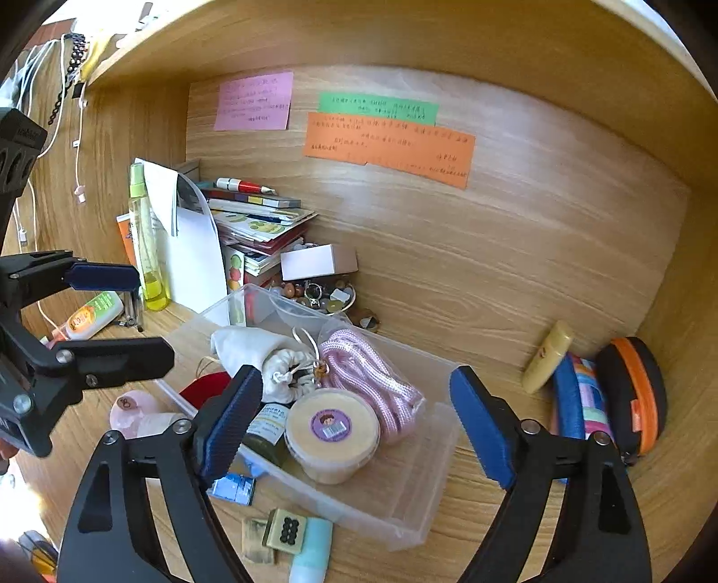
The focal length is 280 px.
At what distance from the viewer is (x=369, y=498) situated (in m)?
0.191

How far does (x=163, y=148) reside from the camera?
13.42 inches

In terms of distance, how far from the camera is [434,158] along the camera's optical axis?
276 millimetres

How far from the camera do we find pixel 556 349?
26.3 centimetres

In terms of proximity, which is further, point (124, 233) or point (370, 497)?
point (124, 233)

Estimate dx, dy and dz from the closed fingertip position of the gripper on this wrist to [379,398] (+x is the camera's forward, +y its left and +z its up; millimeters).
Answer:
(90, -20, -47)

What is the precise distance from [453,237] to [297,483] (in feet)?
0.969

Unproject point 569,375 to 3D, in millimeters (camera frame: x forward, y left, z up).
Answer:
(251, -260, -94)

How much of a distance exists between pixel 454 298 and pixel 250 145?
366 mm

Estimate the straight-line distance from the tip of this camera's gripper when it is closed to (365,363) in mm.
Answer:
110

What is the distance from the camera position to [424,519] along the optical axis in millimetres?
118

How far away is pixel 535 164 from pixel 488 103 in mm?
85

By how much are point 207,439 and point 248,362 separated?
154 millimetres

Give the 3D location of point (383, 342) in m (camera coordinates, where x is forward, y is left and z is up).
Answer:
(0.258, -0.027, -0.042)

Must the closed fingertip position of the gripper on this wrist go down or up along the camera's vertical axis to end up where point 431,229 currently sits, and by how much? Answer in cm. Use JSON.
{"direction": "up", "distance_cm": 11.8}

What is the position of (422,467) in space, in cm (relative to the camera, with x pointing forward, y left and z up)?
(22.1, -6.4, -16.0)

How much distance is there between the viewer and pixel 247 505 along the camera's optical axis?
167 millimetres

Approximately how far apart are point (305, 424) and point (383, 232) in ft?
0.813

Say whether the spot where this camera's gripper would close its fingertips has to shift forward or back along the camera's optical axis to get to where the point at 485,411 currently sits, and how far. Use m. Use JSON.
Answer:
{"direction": "back", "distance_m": 0.052}

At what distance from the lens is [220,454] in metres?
0.066

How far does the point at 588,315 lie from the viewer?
271mm

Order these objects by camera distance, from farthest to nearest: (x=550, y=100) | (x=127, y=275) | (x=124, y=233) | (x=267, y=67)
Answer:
(x=124, y=233) > (x=267, y=67) > (x=550, y=100) > (x=127, y=275)

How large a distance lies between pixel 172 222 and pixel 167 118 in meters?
0.290

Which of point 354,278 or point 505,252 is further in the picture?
point 354,278

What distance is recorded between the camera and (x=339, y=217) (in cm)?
35.6

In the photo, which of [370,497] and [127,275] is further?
[370,497]

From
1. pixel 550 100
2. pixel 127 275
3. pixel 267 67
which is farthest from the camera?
pixel 267 67
